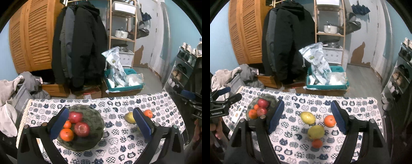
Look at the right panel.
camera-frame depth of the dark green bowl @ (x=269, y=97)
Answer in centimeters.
48.7 centimeters
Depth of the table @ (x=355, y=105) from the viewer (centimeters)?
39.6 centimeters
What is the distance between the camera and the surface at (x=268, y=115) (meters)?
0.074 meters
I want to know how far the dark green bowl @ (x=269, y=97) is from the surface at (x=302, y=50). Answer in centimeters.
42.2 centimeters
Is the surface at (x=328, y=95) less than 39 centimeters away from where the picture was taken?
no
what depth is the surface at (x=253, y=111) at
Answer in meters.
0.361 meters
